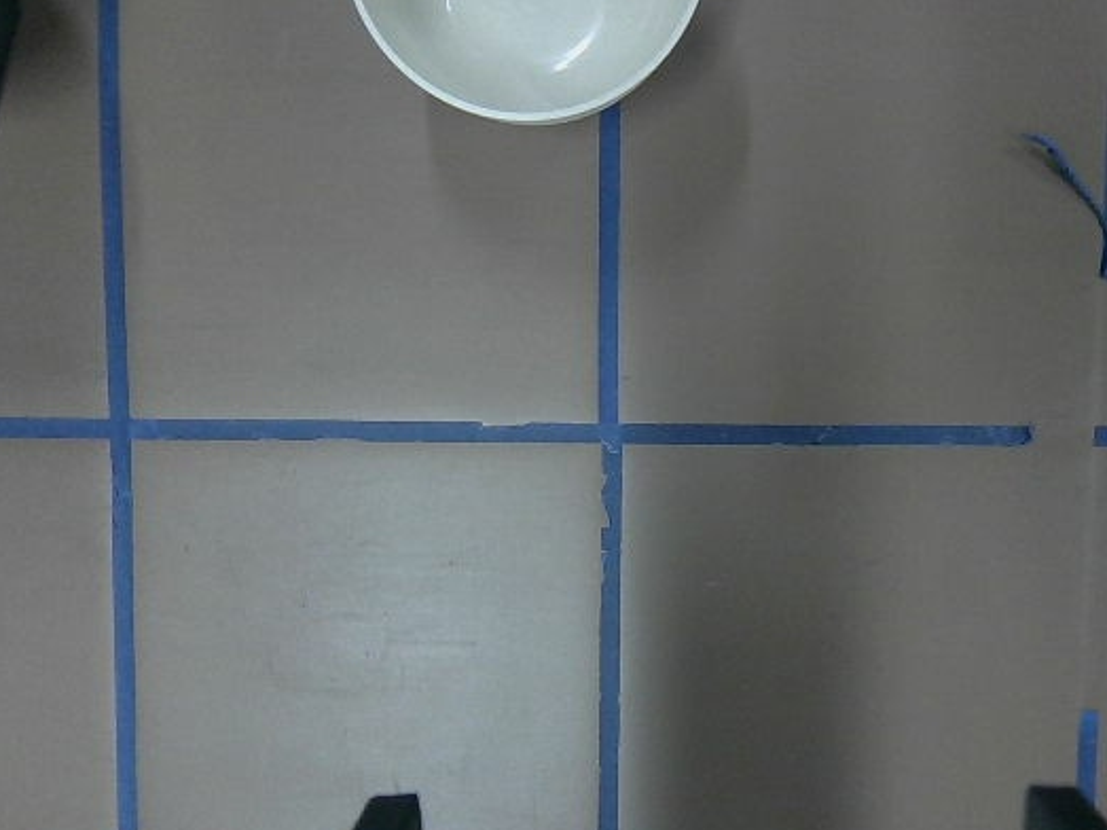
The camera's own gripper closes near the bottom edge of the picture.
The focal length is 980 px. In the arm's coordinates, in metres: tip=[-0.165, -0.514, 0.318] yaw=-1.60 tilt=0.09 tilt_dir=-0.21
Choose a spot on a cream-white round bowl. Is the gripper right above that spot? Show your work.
Cream-white round bowl: pixel (515, 32)
Spot straight below the gripper: (660, 561)
Gap right in the picture: about -0.065 m
Gap up in the picture: about 0.254 m
Picture right, in the arm's axes = (cos(yaw), sin(yaw)) = (cos(-1.60), sin(-1.60)) = (-0.029, -1.000)
Picture up, in the arm's axes = (-sin(yaw), cos(yaw)) = (1.000, -0.029)
Move = gap right * picture right + gap up * picture up = -0.065 * (-0.029, -1.000) + 0.254 * (1.000, -0.029) = (0.256, 0.058) m
Goal = tip + move = (-0.165, -0.514) + (0.256, 0.058) = (0.091, -0.456) m
Length of the move = sqrt(0.256^2 + 0.058^2) = 0.262 m
Lined up (within 0.02 m)? 0.262 >= 0.02, so no
